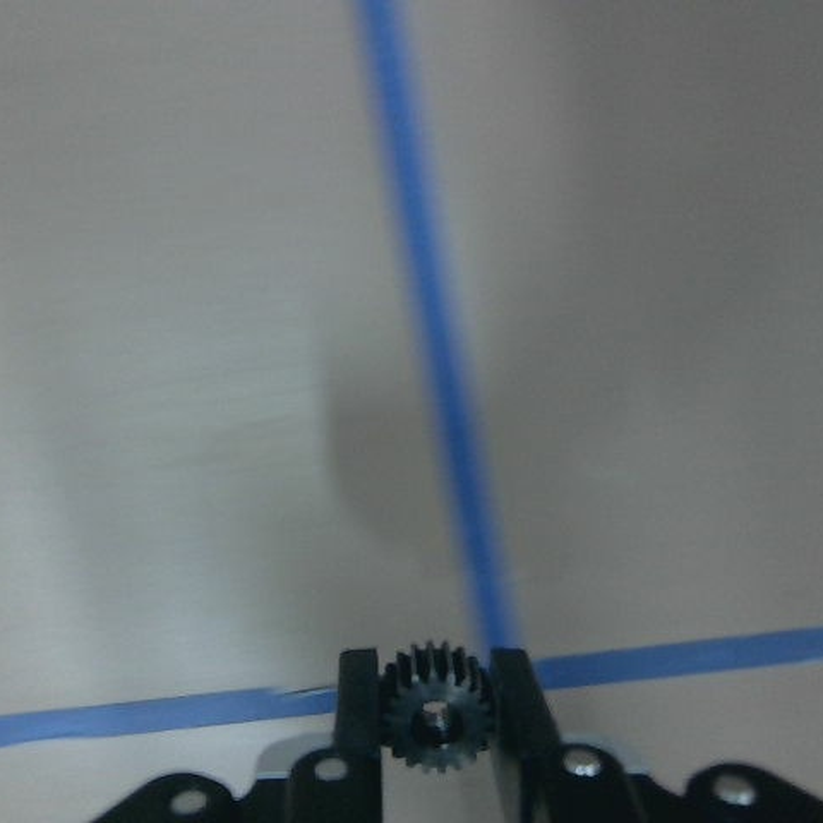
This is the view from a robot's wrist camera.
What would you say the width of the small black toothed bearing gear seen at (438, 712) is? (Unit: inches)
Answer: 0.7in.
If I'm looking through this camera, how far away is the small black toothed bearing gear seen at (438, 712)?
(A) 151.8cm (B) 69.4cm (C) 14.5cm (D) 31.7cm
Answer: C
